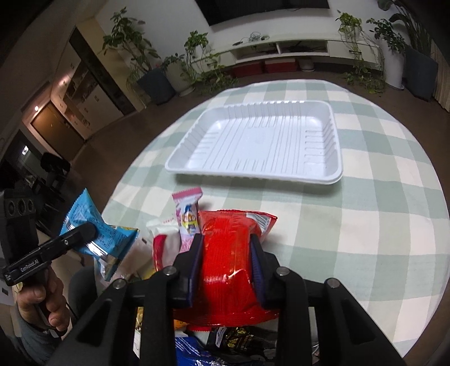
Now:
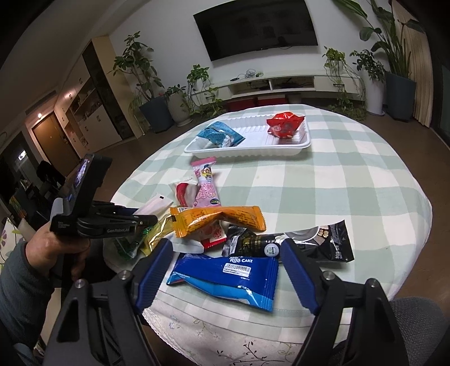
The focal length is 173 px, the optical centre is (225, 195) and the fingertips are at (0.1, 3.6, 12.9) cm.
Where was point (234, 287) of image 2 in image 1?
out of view
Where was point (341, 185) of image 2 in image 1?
[372, 250]
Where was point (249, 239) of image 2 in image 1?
[235, 340]
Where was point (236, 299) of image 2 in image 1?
out of view
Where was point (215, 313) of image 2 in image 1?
out of view
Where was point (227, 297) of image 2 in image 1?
out of view
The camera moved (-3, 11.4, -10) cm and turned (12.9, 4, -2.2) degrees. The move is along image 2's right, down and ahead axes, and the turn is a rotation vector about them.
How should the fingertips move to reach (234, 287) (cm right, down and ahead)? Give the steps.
In image 1: out of view, so can't triangulate
Depth by eye ≈ 13.9 cm
Right of the camera ≈ 0.8 cm
Down from the camera ≈ 8.3 cm
Offset = (right, down, depth) − fingertips = (0.8, 8.3, 13.9) − (0.1, 3.6, 12.9) = (0.7, 4.7, 1.0) cm
Between the fingers? no
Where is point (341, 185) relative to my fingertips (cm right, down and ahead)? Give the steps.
In image 1: (372, 250)
Lens distortion: too large to triangulate
Depth by eye ≈ 22.7 cm
Right of the camera ≈ 18.4 cm
Down from the camera ≈ -1.5 cm
Offset = (right, down, depth) − fingertips = (18.4, -1.5, 22.7) − (0.1, 3.6, 12.9) = (18.3, -5.1, 9.8) cm
Between the fingers? no
